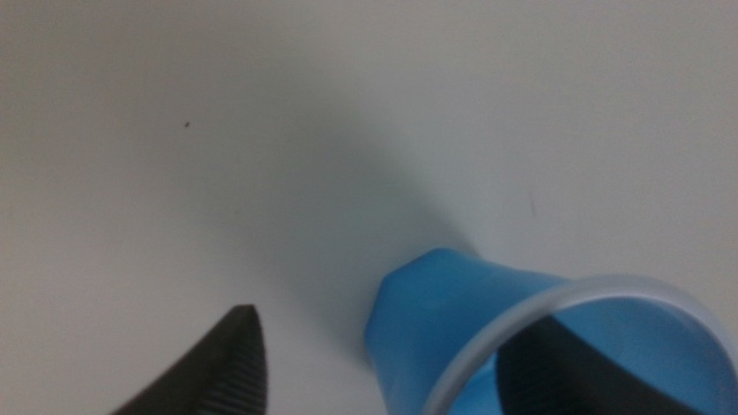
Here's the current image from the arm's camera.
Gripper aimed at the cup @ 461,317, within 0.8 centimetres? Return a boolean.
=> false
